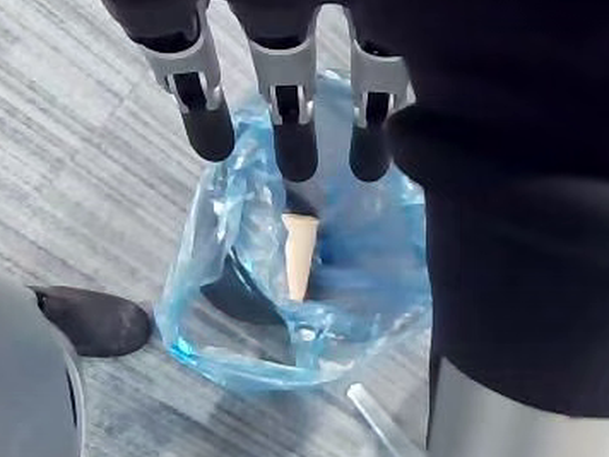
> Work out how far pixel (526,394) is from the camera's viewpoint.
6.6 cm
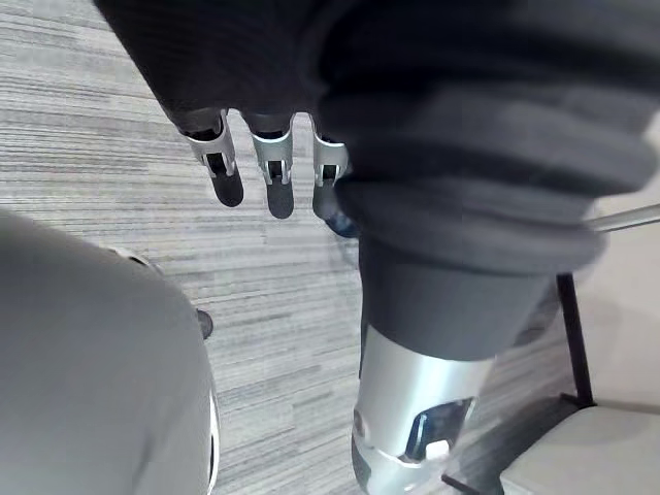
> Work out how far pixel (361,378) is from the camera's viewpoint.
9.4 cm
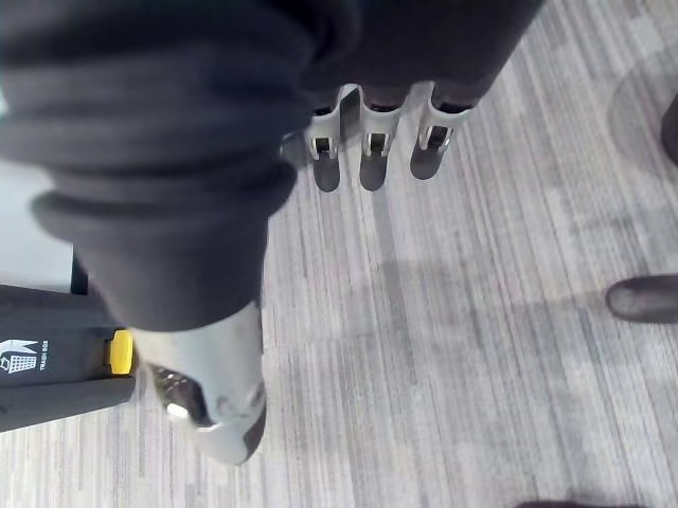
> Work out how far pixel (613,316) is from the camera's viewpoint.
46.8 cm
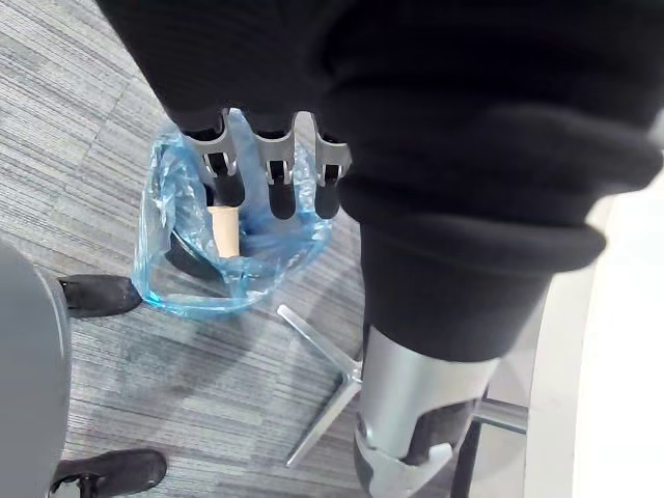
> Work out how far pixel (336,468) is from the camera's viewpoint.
72.5 cm
